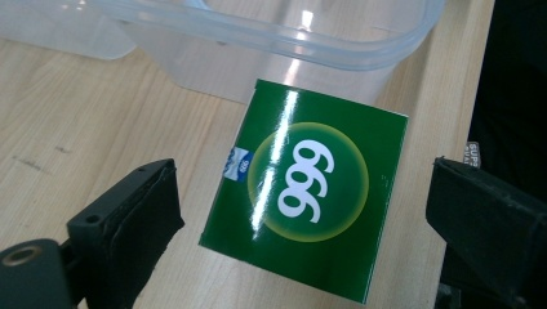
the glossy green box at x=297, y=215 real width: 7 cm
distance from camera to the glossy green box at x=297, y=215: 12 cm
